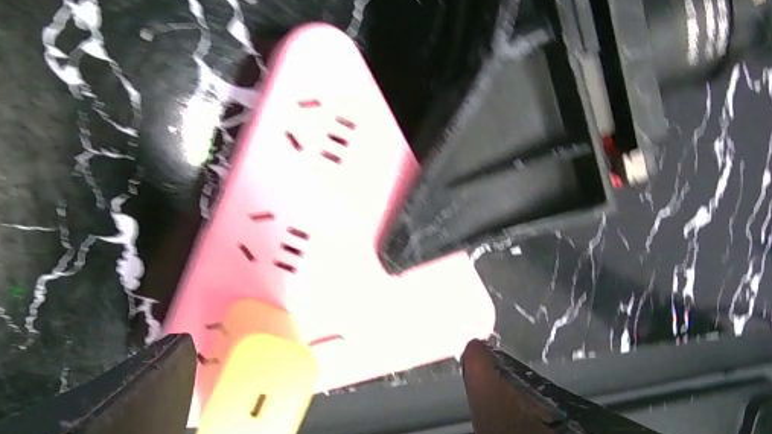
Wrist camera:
(1) If the robot kept only the right half of the image, would the yellow plug still be visible?
Solution: no
(2) Suppose the yellow plug moved straight down the image without any sideways drift. Would it end up in the right half of the frame?
Solution: no
